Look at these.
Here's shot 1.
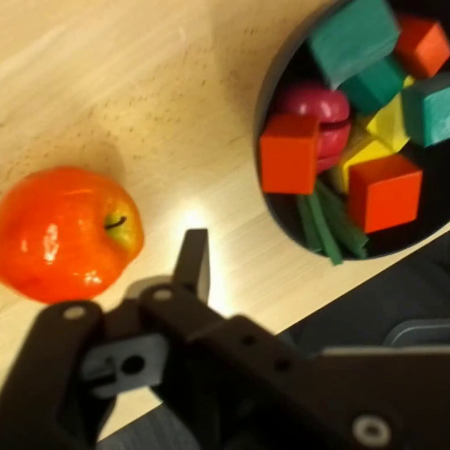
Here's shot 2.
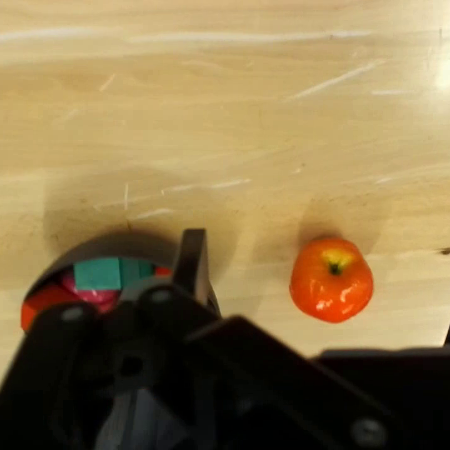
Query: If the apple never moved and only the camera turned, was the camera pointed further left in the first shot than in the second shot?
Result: No
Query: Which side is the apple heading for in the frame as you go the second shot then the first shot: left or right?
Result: Left
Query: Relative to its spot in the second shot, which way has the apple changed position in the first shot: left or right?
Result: Left
